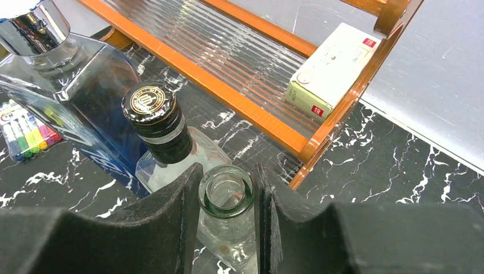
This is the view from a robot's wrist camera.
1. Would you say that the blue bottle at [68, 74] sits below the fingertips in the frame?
No.
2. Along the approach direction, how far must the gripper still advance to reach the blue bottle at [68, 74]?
About 3.8cm along the axis.
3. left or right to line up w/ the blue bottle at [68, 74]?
It's left for the blue bottle at [68, 74].
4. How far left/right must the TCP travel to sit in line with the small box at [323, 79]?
Just about 9.2cm to the right.
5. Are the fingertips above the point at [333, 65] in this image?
No.
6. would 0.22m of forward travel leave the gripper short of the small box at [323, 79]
No.
